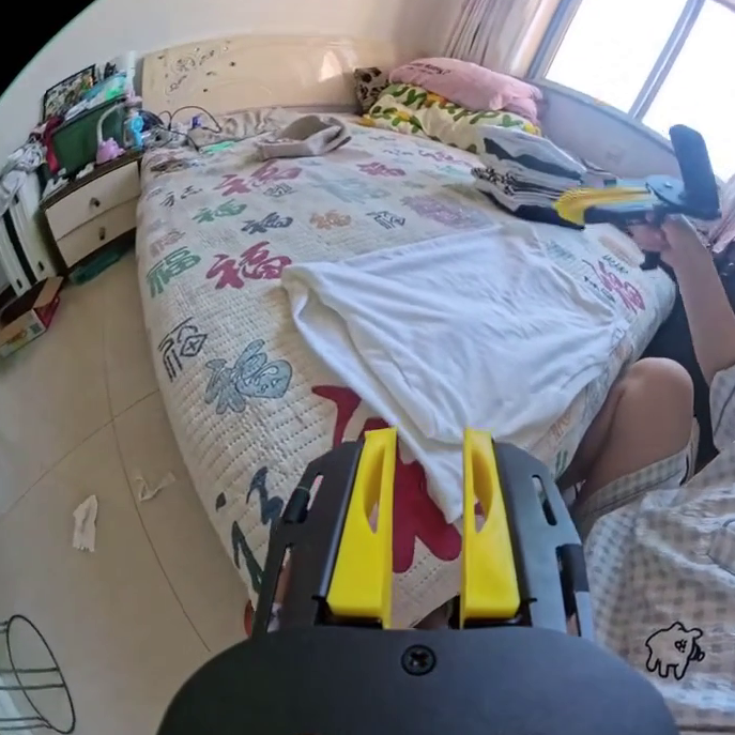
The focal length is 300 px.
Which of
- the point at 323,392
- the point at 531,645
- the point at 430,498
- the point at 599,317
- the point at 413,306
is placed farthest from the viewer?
the point at 599,317

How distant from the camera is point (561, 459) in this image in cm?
31.5

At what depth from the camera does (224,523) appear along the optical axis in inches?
9.02

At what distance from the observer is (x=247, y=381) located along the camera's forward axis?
0.286 metres

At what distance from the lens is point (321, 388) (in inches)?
11.18

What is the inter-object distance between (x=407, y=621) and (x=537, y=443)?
0.221m

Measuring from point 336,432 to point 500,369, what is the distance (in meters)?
0.196

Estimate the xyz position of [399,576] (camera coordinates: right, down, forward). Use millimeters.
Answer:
(19, 156, 190)

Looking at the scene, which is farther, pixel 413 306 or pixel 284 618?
pixel 413 306

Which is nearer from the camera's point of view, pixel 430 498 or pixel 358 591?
pixel 358 591

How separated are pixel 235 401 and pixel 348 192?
55.9cm

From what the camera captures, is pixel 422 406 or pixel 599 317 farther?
pixel 599 317

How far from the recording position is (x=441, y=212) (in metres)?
0.611

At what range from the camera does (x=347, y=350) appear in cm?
31.3

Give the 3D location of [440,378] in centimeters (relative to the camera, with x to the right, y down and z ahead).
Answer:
(7.0, 1.0, 28.8)

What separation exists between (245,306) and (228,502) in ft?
0.763

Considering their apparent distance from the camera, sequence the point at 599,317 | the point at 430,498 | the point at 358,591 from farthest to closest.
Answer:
the point at 599,317, the point at 430,498, the point at 358,591

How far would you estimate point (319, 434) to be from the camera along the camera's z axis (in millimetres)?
251

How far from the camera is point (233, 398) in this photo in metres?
0.278

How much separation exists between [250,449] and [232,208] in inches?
22.10

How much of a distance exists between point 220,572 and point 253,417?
0.582 m

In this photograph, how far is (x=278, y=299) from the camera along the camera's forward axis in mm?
378

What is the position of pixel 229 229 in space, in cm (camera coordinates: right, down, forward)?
(-25.9, -25.8, 51.2)
